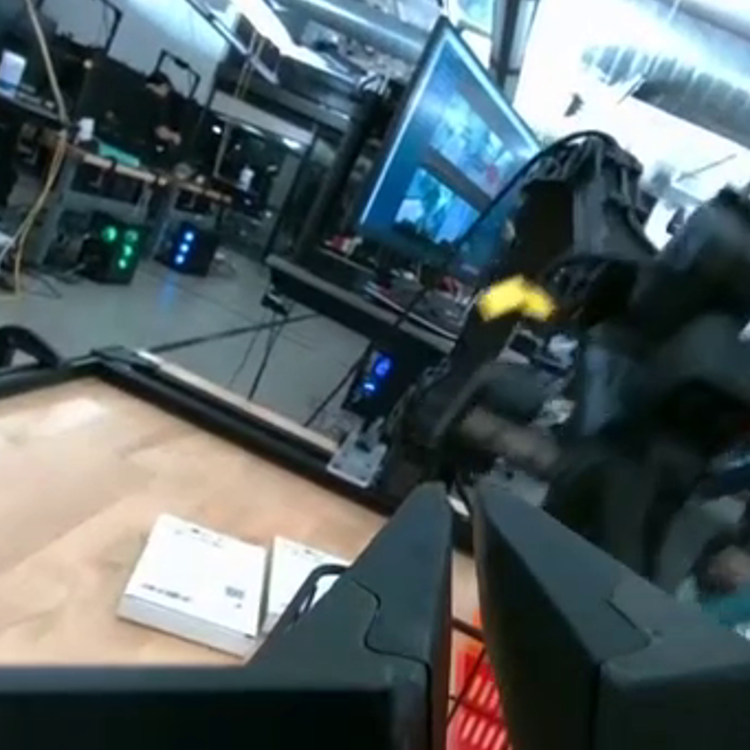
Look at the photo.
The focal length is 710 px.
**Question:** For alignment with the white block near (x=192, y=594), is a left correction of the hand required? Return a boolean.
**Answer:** true

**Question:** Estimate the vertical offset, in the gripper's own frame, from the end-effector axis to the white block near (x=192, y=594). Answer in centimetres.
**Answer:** 22.1 cm down

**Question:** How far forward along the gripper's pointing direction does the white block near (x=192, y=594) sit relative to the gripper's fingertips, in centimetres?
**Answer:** 27.4 cm

